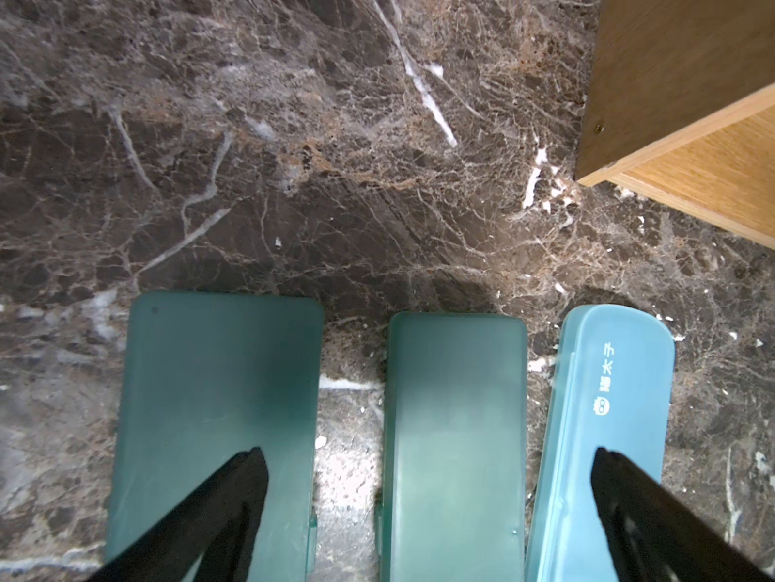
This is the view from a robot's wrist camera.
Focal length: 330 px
Next target the green case near x=222, y=368: what gripper-frame move gets the fingertips there in millimetres? Leave out the unit. Use signs: + is right and down and forward.
=> (-83, -3, 37)
Relative to where the hand is now, is the blue case near x=612, y=382 left or right?
=> right
After going 30 mm forward, am I still short of the blue case near x=612, y=382? Reply YES or NO.
=> YES
